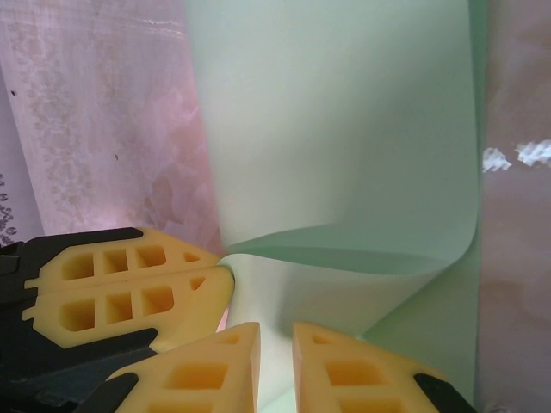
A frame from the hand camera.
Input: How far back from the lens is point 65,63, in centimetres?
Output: 25.6
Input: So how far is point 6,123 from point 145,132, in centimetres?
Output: 56.1
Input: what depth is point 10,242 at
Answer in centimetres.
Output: 56.0
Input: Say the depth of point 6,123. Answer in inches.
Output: 22.2
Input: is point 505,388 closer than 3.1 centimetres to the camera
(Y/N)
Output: N
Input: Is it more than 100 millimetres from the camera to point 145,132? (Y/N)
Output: Y
